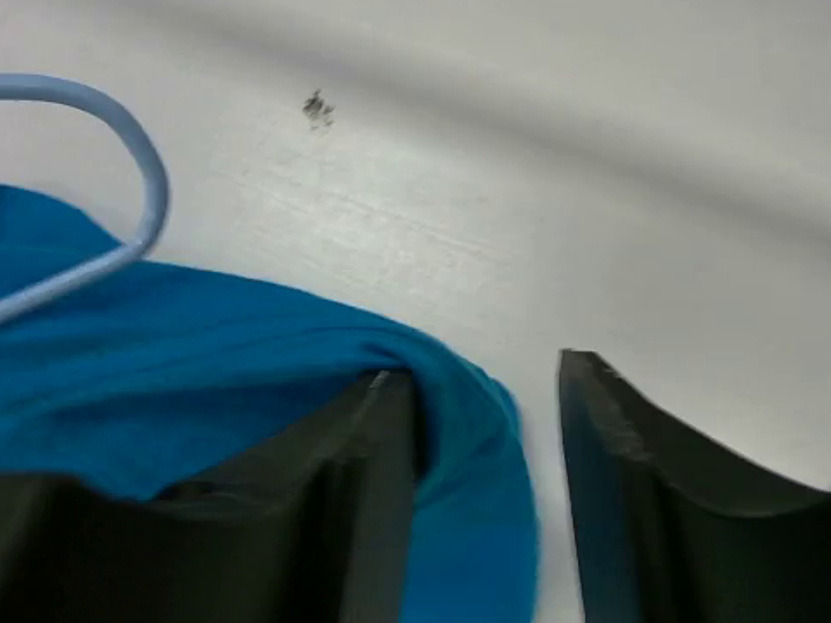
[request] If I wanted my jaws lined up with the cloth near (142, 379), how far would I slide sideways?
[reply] Estimate: 13.3 centimeters left.
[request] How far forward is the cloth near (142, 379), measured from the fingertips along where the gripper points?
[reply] Looks like 5.6 centimeters.
